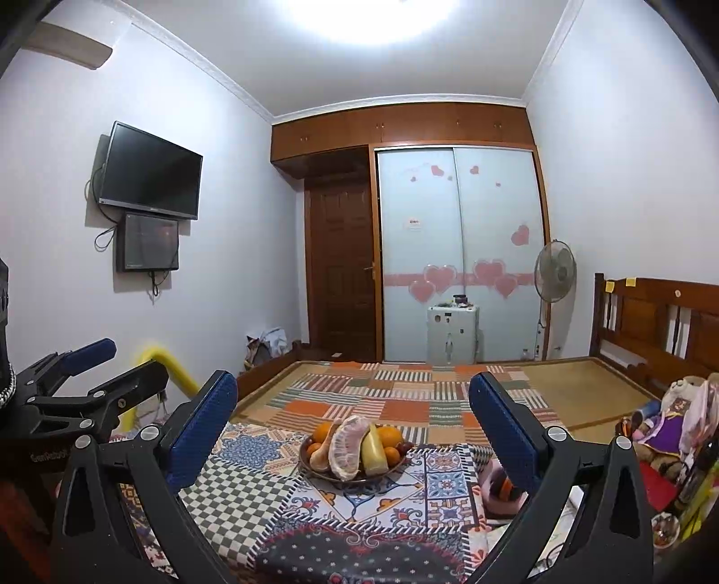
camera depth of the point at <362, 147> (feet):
7
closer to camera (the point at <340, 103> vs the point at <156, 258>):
point at <156, 258>
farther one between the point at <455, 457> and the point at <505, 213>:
point at <505, 213>
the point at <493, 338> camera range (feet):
7
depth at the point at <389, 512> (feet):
1
